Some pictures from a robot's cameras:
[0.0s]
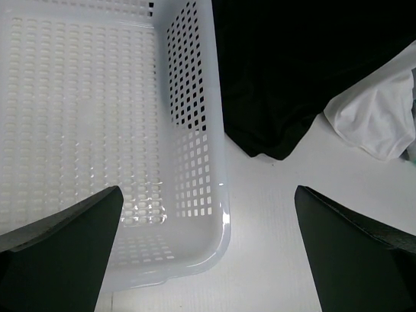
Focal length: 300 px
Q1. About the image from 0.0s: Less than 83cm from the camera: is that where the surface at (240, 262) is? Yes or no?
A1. Yes

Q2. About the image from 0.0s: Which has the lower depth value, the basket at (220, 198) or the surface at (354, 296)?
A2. surface at (354, 296)

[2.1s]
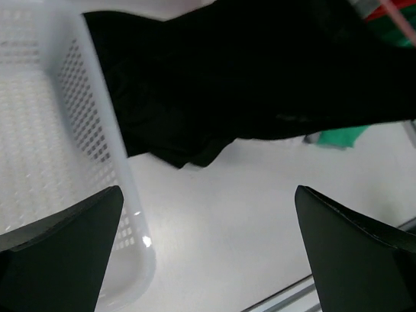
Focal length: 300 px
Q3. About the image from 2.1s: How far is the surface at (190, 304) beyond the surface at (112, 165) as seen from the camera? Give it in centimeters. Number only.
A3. 8

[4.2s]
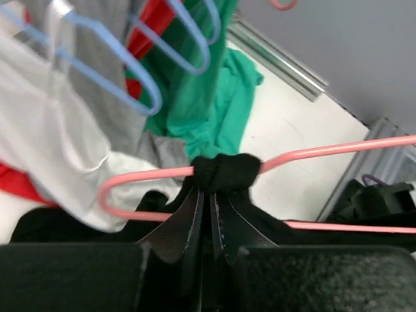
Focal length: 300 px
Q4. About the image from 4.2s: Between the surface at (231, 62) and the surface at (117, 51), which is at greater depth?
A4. surface at (231, 62)

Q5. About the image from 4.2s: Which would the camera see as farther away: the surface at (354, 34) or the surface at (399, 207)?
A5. surface at (354, 34)

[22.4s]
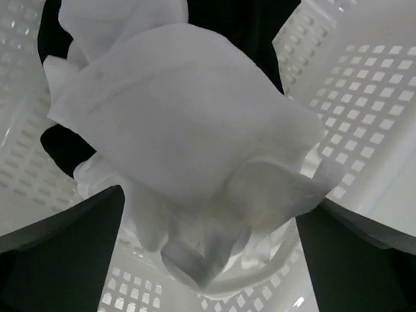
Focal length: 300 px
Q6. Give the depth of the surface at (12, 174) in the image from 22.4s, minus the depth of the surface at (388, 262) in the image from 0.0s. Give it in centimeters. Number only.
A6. 17

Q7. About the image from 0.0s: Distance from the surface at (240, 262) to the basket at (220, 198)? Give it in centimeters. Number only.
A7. 14

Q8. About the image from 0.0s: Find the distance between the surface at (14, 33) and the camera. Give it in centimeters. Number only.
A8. 36

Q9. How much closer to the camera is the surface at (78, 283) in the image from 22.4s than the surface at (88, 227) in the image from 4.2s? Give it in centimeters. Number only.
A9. 32

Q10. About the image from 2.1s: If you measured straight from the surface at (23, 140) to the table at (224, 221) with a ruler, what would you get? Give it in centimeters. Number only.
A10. 29

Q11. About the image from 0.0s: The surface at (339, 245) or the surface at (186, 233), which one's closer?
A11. surface at (339, 245)

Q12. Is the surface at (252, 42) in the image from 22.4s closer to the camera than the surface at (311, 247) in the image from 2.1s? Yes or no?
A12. No

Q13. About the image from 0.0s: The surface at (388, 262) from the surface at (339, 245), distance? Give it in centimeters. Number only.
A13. 3

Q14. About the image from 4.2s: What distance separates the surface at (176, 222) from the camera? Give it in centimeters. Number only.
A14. 10

